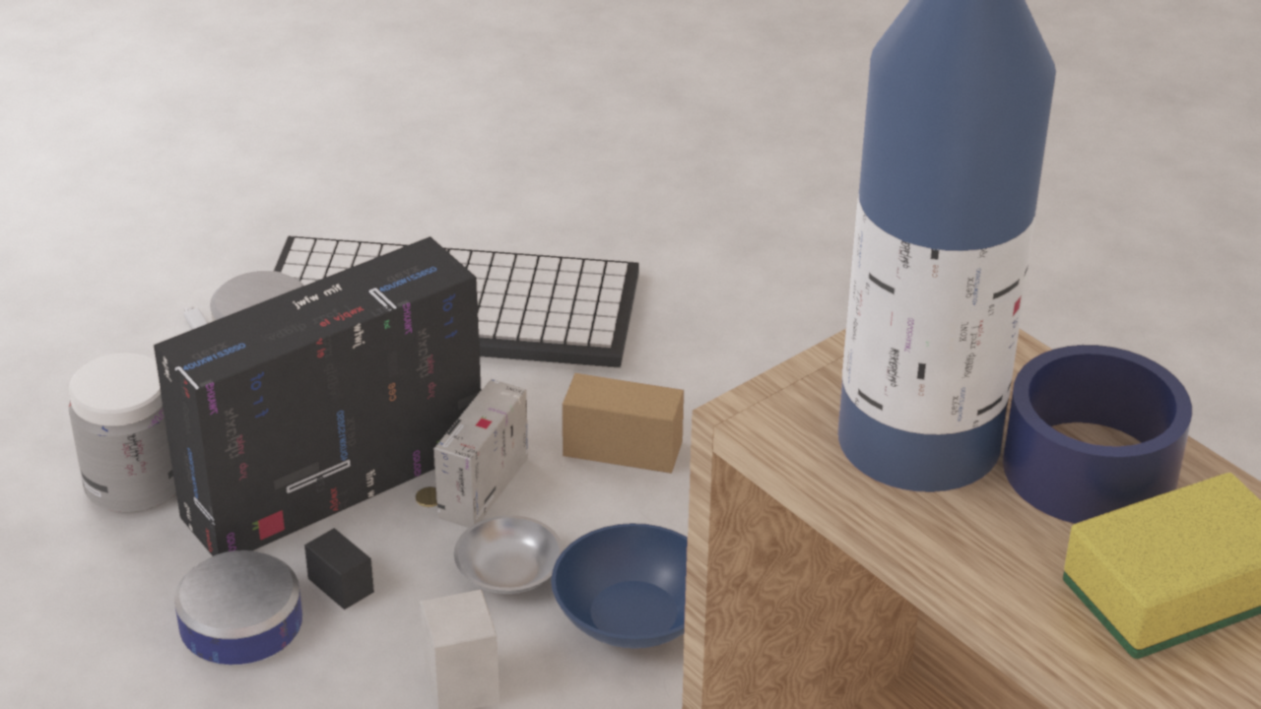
Along the camera's viewing axis, the bowl near x=625, y=584 is 5.2 ft out.
In camera coordinates, the can near x=238, y=608 has a depth of 5.0 ft.
Between the point at x=138, y=302 and the point at x=1100, y=504, the one closer to the camera is the point at x=1100, y=504.
The distance from the camera to the block near x=339, y=568 is 5.1 ft.
From the lens, the point at x=138, y=369 is about 5.3 ft away.
